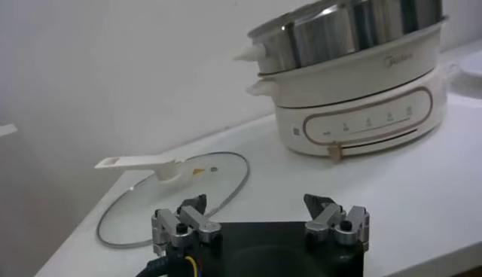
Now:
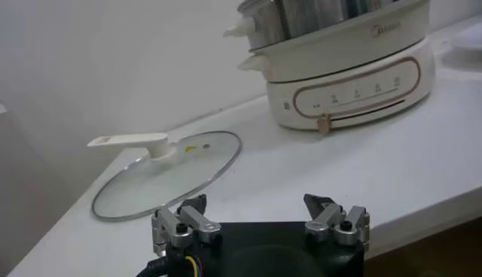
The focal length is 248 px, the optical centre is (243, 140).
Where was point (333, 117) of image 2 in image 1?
[344, 145]
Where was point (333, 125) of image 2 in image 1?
[344, 153]
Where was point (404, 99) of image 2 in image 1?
[416, 128]
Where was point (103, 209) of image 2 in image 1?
[108, 234]
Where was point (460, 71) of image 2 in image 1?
[471, 98]
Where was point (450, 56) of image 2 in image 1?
[458, 80]
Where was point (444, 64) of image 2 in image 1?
[453, 89]
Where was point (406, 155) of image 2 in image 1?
[421, 188]
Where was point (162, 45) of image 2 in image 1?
[170, 65]
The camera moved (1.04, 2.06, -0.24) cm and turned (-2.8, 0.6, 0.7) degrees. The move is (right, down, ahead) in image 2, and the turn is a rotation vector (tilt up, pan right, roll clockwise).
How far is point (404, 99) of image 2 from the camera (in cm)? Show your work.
Match in image 1: (416, 128)
Lens distortion: small
Without the rotation = (416, 128) rotated by (2.8, -0.6, -0.7) degrees = (413, 114)
Disparity in y = 114 − 99 = 15 px
Pixels from centre = 114 − 140 = -26 px
Depth = (focal length × move down − pixels from centre × move ahead) ÷ disparity = (248 × 2.06 − (-26) × (-0.24)) ÷ 15 = (510.88 − 6.24) ÷ 15 = 504.64 ÷ 15 = 33.6 cm
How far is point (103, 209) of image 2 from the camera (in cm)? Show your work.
Match in image 1: (108, 234)
Lens distortion: small
Without the rotation = (108, 234) rotated by (2.8, -0.6, -0.7) degrees = (108, 222)
Disparity in y = 222 − 209 = 13 px
Pixels from centre = 222 − 140 = 82 px
Depth = (focal length × move down − pixels from centre × move ahead) ÷ disparity = (248 × 2.06 − 82 × (-0.24)) ÷ 13 = (510.88 − (-19.68)) ÷ 13 = 530.56 ÷ 13 = 40.8 cm
